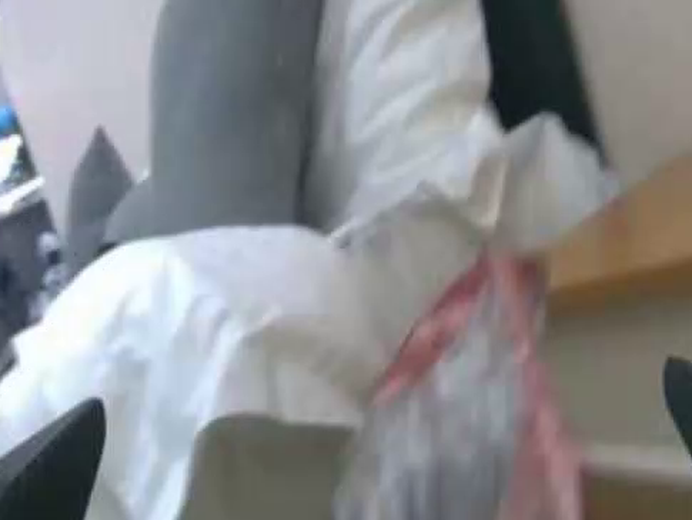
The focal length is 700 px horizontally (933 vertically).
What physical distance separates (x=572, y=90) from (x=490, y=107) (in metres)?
0.10

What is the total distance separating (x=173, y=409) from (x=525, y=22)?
0.60 metres

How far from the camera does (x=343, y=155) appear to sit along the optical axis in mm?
827

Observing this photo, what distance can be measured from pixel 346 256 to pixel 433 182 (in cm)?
12.4

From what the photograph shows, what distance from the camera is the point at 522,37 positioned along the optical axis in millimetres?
858

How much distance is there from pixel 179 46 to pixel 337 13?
190 mm

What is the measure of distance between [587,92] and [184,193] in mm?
492

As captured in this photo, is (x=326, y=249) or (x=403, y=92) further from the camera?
(x=403, y=92)

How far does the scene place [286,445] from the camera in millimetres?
533

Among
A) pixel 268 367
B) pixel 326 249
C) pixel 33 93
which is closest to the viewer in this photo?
pixel 268 367

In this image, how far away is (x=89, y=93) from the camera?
2546 millimetres

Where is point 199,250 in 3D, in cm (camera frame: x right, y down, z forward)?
(-11.7, -0.5, 55.1)

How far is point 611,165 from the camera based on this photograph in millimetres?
868

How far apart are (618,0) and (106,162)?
3.323ft

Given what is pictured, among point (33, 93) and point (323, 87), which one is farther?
point (33, 93)

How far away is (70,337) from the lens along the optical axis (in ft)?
1.67

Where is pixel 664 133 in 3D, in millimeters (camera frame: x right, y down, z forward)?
(360, -106, 799)

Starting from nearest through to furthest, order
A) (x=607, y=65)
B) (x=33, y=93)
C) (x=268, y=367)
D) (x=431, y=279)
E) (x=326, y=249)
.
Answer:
1. (x=268, y=367)
2. (x=326, y=249)
3. (x=431, y=279)
4. (x=607, y=65)
5. (x=33, y=93)

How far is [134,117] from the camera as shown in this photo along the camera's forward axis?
2.19 metres

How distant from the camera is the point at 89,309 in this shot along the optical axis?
1.702 ft

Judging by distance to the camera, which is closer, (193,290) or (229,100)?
(193,290)

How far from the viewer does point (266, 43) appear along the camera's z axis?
2.553ft

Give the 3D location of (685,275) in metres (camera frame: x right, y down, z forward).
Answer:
(0.205, 0.007, 0.422)
